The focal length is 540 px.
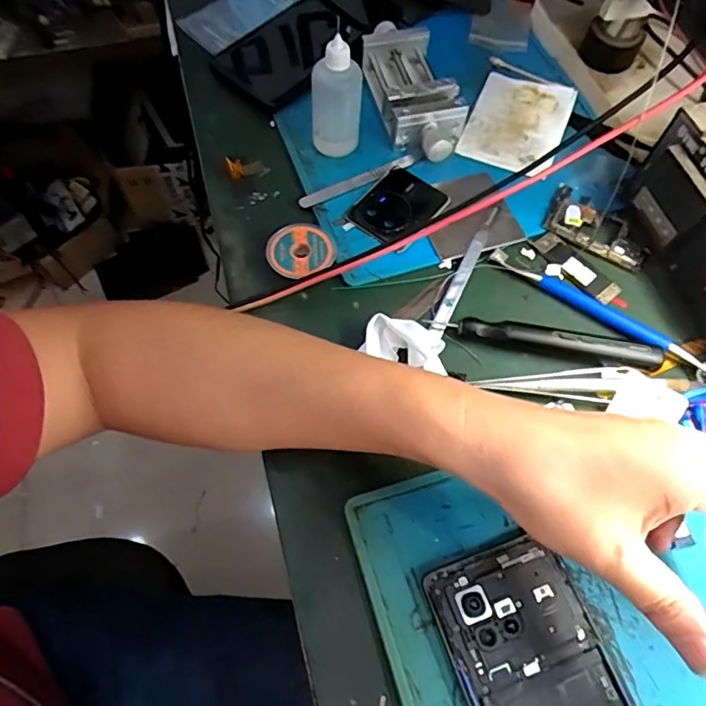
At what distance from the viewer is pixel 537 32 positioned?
470mm

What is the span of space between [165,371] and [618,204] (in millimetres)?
334

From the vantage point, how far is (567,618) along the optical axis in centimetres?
26.7

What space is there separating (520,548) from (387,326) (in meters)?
0.15

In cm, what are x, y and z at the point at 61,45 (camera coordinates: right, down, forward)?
(-43.7, -46.0, 80.7)

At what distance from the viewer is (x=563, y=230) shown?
1.260 ft

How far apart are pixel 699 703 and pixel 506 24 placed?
1.683 ft

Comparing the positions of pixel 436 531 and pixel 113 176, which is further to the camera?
pixel 113 176

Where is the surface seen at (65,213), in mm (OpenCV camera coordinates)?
(-605, -294, 1136)

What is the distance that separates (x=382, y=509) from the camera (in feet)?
0.97

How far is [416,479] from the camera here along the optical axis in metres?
0.30

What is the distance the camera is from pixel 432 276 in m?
0.37

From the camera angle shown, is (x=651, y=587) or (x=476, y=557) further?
(x=476, y=557)

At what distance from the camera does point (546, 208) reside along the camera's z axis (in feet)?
1.30

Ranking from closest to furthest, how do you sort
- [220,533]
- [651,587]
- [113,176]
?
[651,587]
[220,533]
[113,176]

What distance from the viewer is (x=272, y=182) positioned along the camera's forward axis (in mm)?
400

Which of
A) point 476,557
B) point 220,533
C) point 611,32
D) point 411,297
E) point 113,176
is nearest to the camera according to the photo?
point 476,557

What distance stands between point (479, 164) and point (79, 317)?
301 millimetres

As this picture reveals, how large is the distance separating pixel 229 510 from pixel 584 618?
2.771 ft

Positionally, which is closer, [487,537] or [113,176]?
[487,537]

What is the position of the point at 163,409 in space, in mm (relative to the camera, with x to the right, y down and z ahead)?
(-101, 30, 286)

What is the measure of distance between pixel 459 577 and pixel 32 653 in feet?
1.18

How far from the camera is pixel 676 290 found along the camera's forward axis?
36.9cm
